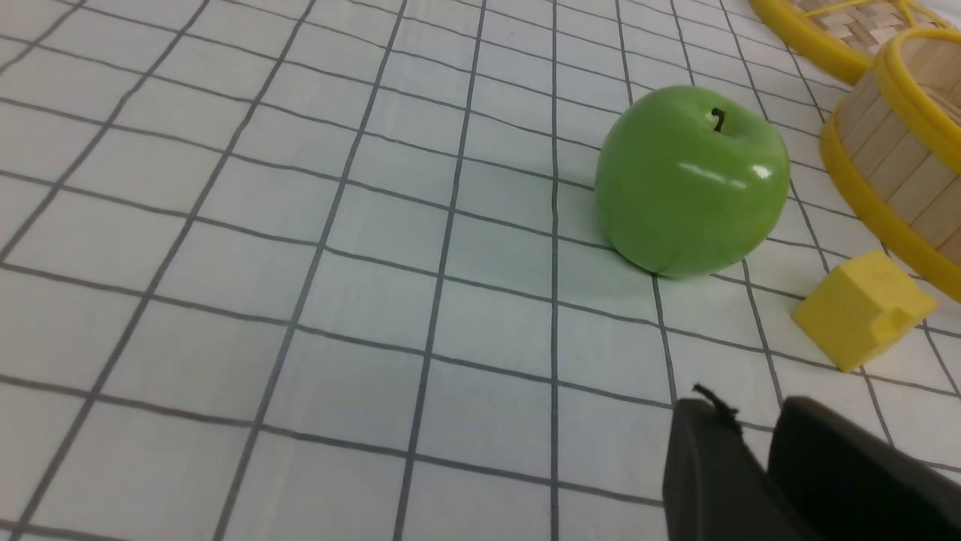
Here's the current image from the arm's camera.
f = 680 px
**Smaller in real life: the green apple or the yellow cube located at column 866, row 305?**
The yellow cube.

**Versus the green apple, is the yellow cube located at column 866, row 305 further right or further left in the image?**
Right.

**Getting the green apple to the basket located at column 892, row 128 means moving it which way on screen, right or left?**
Right.

